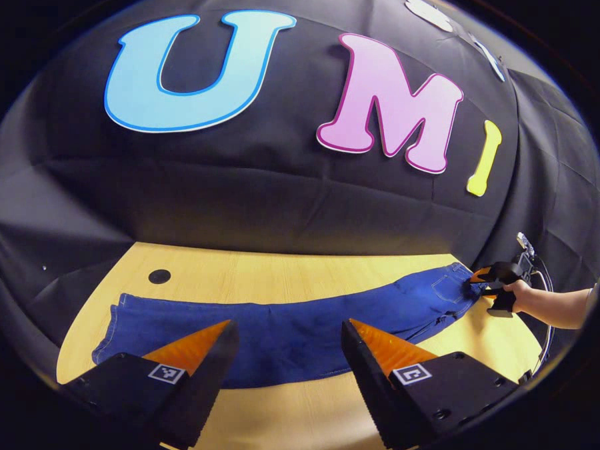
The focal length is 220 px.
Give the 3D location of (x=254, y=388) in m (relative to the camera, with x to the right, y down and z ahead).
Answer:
(-0.063, 0.269, 0.218)

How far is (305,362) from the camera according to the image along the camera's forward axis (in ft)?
0.895

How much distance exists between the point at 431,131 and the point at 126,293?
2.537 feet

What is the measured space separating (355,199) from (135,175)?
1.554 feet

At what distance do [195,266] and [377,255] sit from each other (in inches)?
19.80

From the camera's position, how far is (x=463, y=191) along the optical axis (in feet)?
1.595

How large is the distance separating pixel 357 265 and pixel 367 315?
0.658ft

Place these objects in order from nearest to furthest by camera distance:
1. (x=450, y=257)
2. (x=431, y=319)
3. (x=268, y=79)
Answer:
(x=268, y=79) → (x=431, y=319) → (x=450, y=257)

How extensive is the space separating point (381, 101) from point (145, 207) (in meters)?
0.556

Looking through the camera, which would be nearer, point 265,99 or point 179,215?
point 265,99

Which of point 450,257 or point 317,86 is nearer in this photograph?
point 317,86

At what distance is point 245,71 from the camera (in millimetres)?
248

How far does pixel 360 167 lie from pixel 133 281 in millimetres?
570

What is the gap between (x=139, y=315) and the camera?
10.99 inches

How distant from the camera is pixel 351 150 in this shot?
372mm

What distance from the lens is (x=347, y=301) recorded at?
42.9 centimetres

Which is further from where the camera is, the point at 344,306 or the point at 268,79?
the point at 344,306

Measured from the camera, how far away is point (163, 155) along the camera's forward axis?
1.027 ft

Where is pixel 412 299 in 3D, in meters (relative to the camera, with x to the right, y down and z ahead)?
(0.270, 0.198, 0.432)

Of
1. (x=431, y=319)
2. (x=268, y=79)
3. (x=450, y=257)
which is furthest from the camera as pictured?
(x=450, y=257)

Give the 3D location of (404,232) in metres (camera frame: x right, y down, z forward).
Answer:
(0.291, 0.022, 0.545)

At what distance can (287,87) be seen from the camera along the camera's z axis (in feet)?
0.929

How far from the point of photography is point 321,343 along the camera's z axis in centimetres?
31.5
